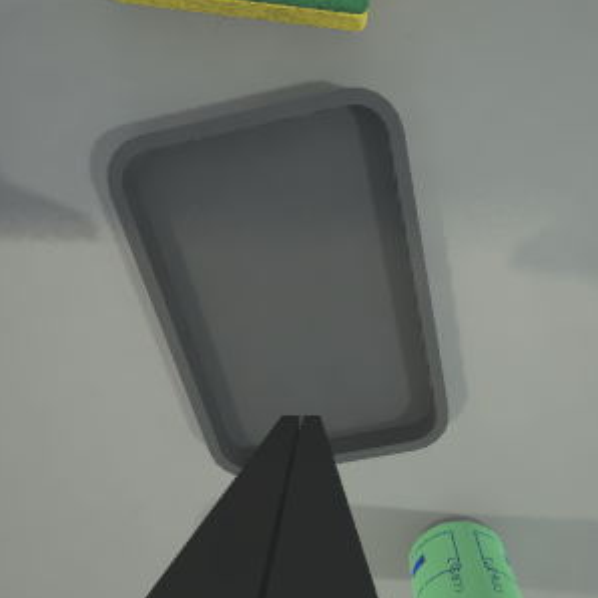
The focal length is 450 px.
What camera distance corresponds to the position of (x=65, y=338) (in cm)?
22.6

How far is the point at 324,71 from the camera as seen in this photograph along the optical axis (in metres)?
0.170

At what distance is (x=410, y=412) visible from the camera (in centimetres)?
21.9

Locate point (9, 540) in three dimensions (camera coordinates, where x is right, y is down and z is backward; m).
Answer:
(-0.162, 0.137, -0.280)

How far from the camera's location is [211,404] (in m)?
0.223

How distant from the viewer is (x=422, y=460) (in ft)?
0.764

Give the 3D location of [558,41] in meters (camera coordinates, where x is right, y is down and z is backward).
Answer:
(0.099, -0.097, -0.157)

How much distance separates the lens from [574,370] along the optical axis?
205 mm

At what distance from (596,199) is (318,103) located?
0.123 meters

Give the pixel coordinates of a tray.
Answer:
(289, 273)

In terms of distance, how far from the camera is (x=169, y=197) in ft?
0.632

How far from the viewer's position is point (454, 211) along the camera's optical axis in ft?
0.604
